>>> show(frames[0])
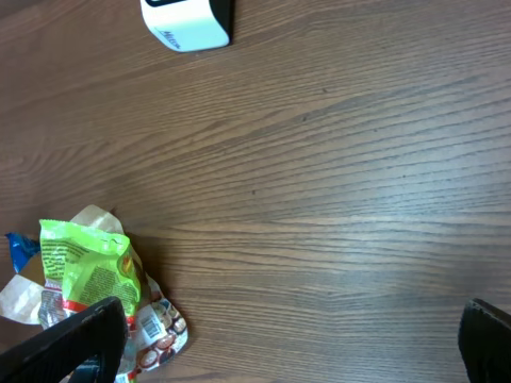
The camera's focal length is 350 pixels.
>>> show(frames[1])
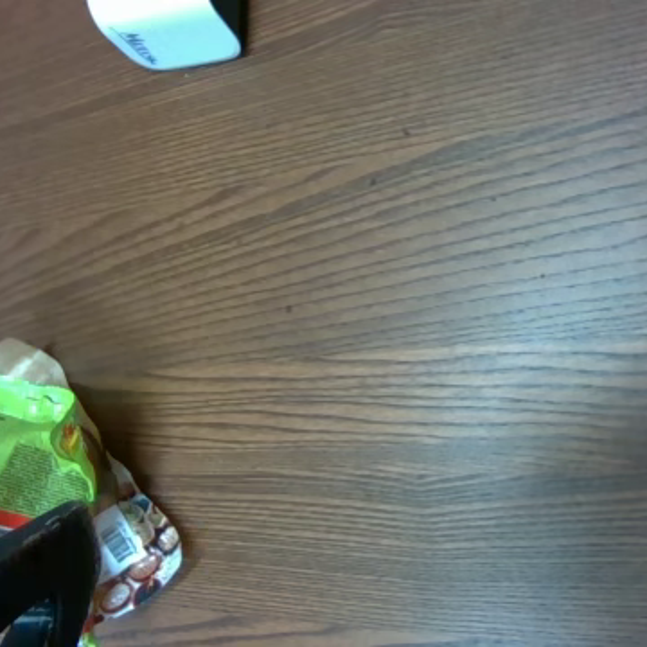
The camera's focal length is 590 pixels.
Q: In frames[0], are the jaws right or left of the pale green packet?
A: right
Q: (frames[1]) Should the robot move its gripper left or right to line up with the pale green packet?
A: left
